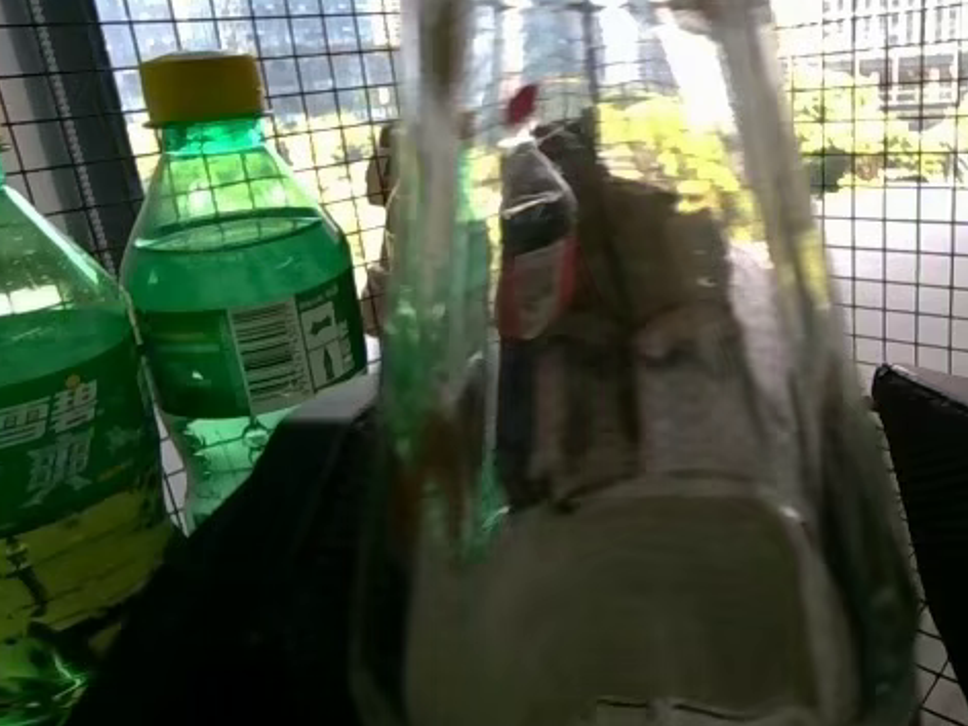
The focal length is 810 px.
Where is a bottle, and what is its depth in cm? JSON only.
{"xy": [236, 273], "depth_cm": 20.2}
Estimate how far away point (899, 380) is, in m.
0.088
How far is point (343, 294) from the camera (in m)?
0.221
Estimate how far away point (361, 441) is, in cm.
7.5
